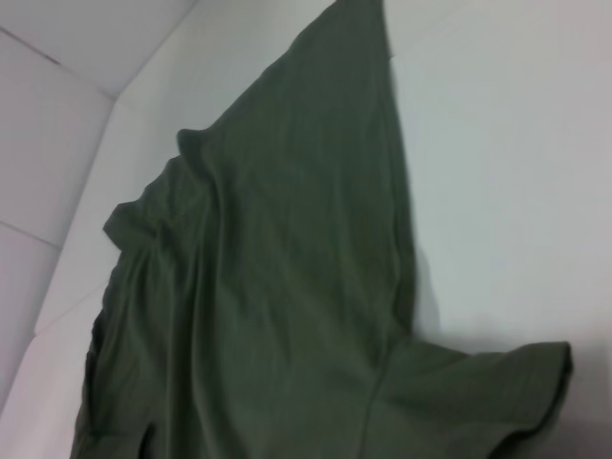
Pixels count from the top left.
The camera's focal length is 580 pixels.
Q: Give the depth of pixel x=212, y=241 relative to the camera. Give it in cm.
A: Roughly 56.5 cm from the viewpoint.
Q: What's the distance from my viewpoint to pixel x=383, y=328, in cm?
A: It's 33.4 cm away.
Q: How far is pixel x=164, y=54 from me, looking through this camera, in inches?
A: Close to 45.7 in.
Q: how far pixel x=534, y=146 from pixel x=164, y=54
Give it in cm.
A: roughly 99.1 cm
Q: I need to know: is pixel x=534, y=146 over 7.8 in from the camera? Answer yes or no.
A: yes
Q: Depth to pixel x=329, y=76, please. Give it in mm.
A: Around 540 mm.
